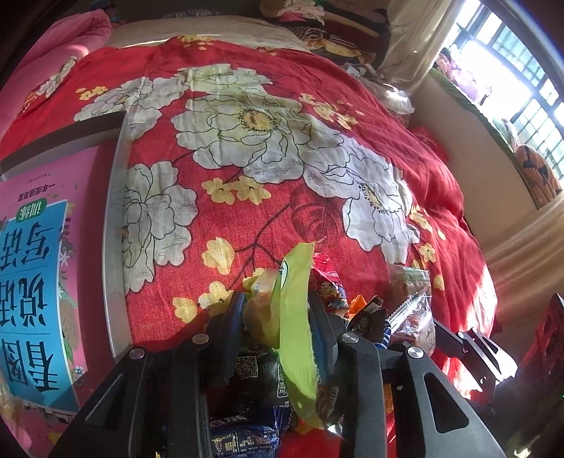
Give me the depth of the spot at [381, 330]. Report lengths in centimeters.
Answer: Around 10.2 cm
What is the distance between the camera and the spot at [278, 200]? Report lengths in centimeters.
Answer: Around 15.7 cm
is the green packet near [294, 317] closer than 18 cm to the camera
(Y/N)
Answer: Y
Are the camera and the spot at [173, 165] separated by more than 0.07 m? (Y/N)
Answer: Y
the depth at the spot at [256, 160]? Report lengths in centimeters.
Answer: Around 17.5 cm
